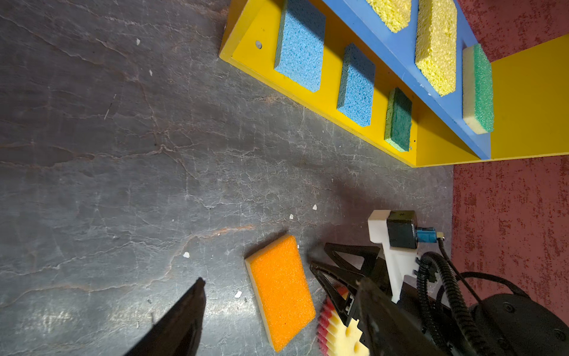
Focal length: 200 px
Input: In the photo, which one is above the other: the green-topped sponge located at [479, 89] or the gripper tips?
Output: The green-topped sponge located at [479, 89] appears above the gripper tips in the photo.
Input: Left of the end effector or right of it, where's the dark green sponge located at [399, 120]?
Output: Right, I think.
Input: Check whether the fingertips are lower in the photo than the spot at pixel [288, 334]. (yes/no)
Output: No.
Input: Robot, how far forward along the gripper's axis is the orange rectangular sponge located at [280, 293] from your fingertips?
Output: Estimated 4.2 in.
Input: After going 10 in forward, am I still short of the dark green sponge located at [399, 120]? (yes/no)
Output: yes
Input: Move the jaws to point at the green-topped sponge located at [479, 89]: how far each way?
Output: Correction is 11.9 in to the right and 2.5 in up.
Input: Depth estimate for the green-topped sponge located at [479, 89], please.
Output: Estimated at 11.9 in.
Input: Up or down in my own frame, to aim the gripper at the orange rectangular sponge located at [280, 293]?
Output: To aim directly at the orange rectangular sponge located at [280, 293], the end effector must shift, in its own frame, down.
